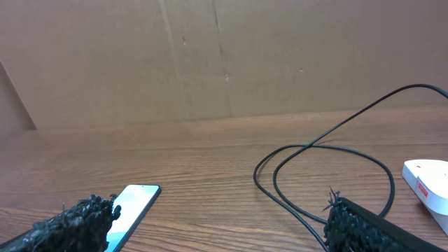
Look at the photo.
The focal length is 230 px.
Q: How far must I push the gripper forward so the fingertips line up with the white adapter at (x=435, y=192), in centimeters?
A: 12.2 centimeters
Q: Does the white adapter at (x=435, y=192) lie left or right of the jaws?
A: right
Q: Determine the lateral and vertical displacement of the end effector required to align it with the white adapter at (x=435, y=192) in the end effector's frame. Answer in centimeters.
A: right 23.1 centimeters, down 9.8 centimeters
